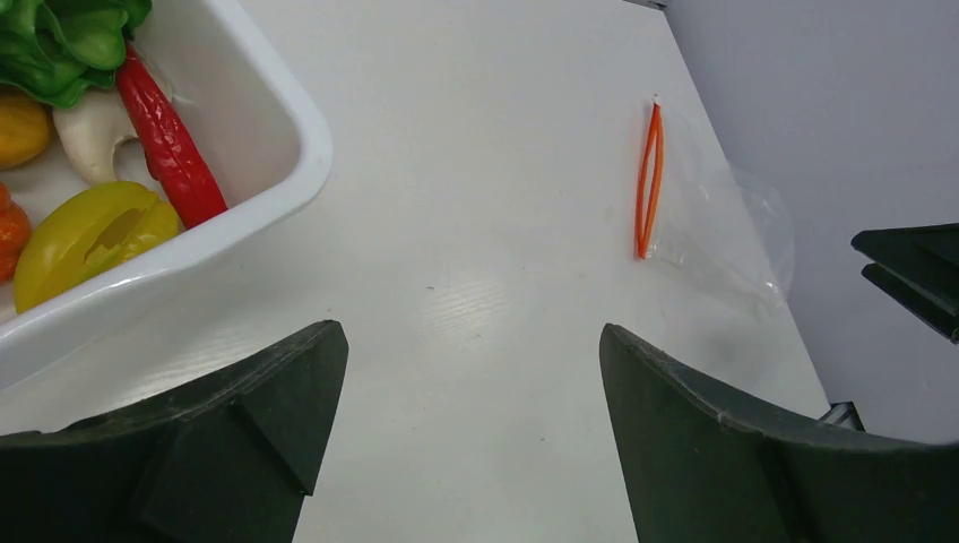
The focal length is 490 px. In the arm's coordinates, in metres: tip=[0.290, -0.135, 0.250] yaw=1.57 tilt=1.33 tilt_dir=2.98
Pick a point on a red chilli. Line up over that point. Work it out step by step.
Red chilli: at (171, 141)
Where the gripper would land: (300, 414)
Offset right in the picture ≈ -0.112 m
Offset up in the picture ≈ 0.152 m
Picture right, in the arm's axes = (cos(yaw), sin(yaw)) = (cos(1.57), sin(1.57)) = (0.001, 1.000)
Picture up, in the arm's axes = (-sin(yaw), cos(yaw)) = (-1.000, 0.001)
Move = offset right × picture right + offset up × picture up = -0.112 × (0.001, 1.000) + 0.152 × (-1.000, 0.001) = (-0.152, -0.112) m
Goal = tip + move = (0.290, -0.135) + (-0.152, -0.112) = (0.138, -0.247) m
Length of the move = √((-0.152)² + (-0.112)²) = 0.189 m
Lined up before the move (within 0.02 m)? 0.189 ≥ 0.02, so no
